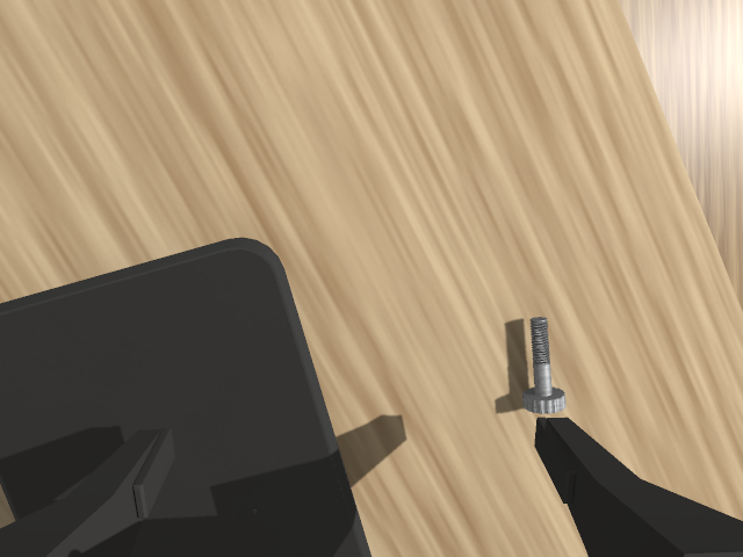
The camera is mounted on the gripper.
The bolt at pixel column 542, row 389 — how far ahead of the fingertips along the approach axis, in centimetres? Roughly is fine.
Approximately 2 centimetres.
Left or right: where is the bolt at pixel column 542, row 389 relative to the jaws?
That's right.
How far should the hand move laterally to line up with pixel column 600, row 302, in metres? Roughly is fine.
0.06 metres to the right.
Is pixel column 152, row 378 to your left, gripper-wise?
yes
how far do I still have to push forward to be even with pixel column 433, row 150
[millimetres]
37 millimetres more.
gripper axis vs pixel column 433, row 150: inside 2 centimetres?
no
